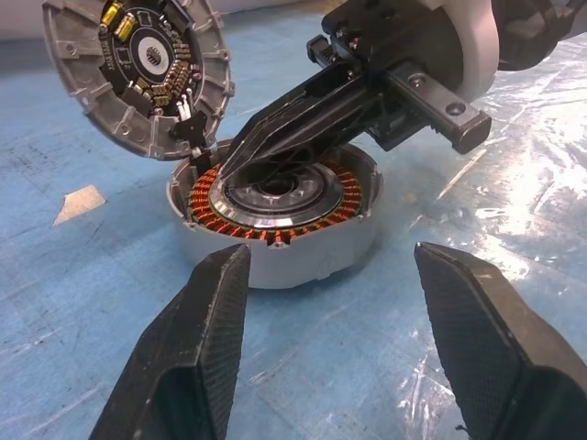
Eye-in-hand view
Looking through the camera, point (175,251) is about 170 mm away.
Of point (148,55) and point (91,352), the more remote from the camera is point (148,55).
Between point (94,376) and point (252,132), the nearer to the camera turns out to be point (94,376).
